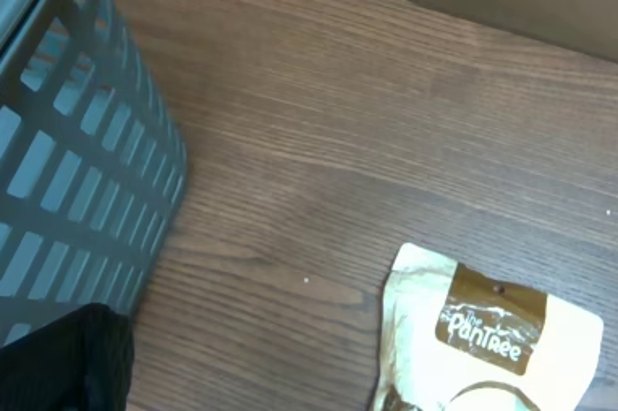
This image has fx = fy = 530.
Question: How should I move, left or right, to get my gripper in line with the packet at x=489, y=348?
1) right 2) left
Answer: 1) right

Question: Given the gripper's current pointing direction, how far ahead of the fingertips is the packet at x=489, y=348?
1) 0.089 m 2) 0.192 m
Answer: 2) 0.192 m

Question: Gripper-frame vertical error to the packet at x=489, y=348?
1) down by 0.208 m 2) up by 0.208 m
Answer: 1) down by 0.208 m

